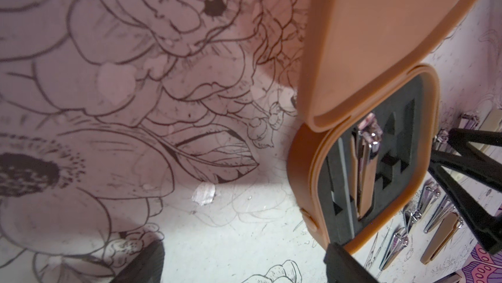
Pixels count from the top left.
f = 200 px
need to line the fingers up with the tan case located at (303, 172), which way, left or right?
right
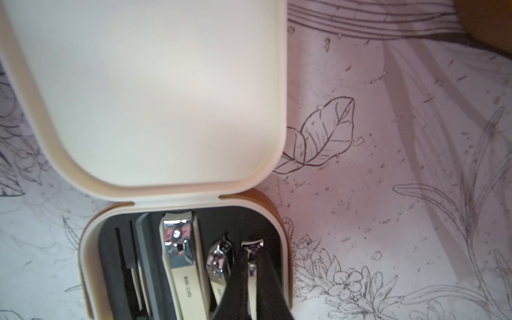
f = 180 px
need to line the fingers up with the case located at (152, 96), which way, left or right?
left
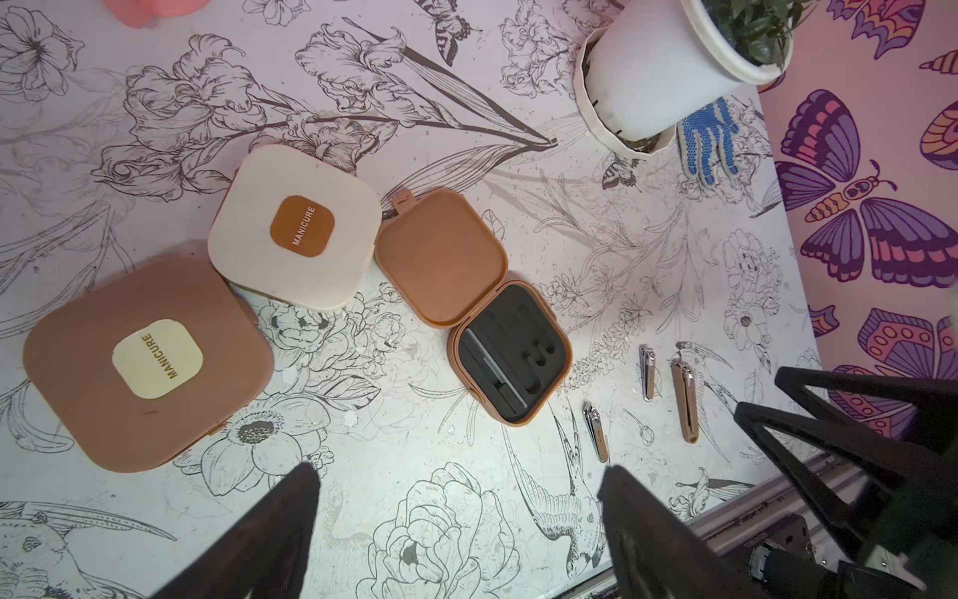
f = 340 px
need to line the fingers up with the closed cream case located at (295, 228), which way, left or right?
left
